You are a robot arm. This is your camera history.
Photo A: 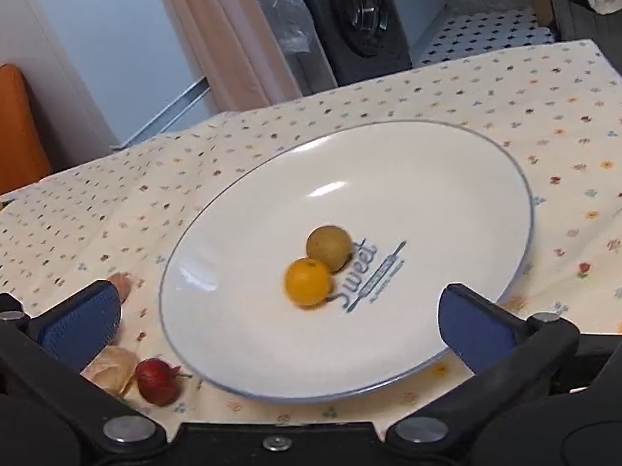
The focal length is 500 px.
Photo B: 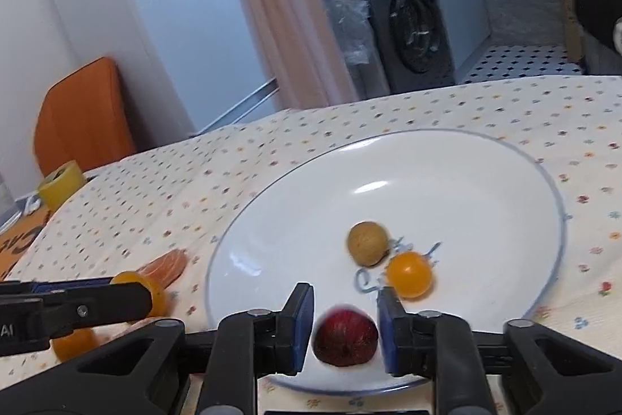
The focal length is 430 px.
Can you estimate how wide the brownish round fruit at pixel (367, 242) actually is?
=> Approximately 25 mm
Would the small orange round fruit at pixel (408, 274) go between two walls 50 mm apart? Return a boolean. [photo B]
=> True
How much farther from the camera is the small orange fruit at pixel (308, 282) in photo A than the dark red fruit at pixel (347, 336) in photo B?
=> 138 mm
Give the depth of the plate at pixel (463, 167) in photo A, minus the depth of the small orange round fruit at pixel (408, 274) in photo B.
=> 57 mm
